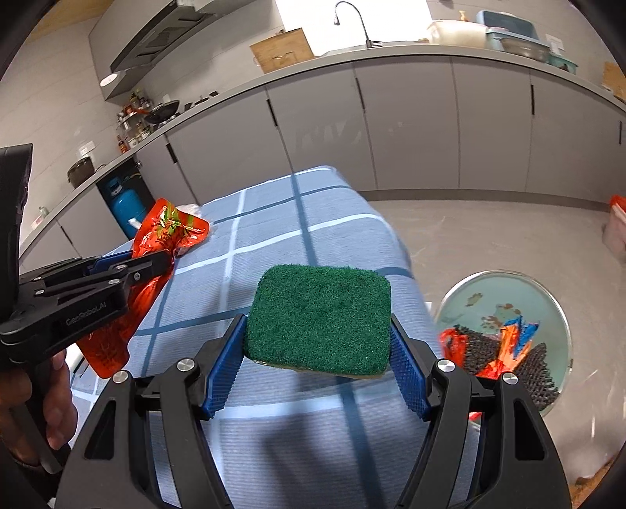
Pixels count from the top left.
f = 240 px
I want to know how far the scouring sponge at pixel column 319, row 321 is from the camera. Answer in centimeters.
The camera is 10 cm from the scouring sponge at pixel column 319, row 321.
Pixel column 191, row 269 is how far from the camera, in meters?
It's about 0.31 m away.
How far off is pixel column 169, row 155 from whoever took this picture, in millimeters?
It's 1324 mm away.
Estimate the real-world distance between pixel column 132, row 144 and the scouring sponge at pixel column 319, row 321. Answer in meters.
They're about 2.26 m apart.
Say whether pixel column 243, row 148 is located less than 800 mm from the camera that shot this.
no
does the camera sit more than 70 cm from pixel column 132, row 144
yes
